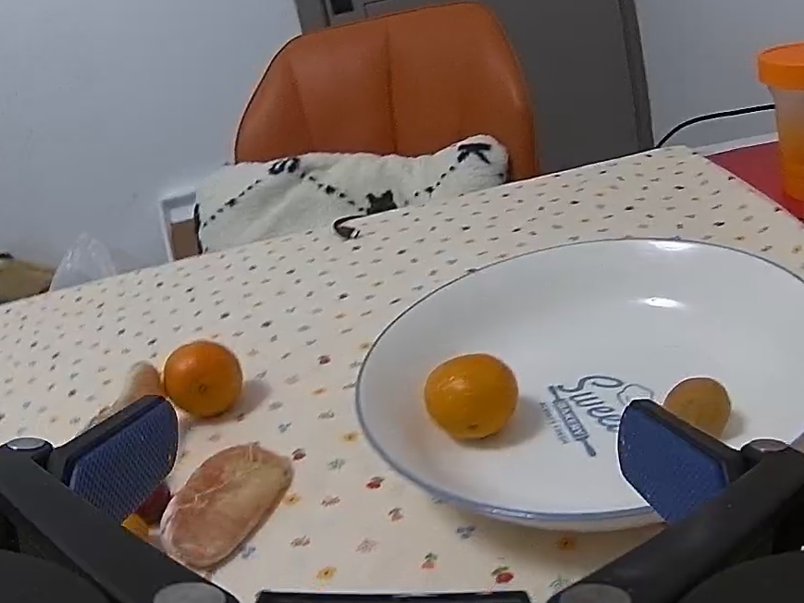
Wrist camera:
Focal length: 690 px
Query: A person faces the camera. To push the dull brown round fruit located at <696, 399> toward the orange located at <469, 391>, which way should they slide it, their left or right?
Result: right
Query: If a cursor that belongs on the dull brown round fruit located at <696, 399> sat on the orange located at <469, 391> instead, which way would it be off, right or left?
Result: left
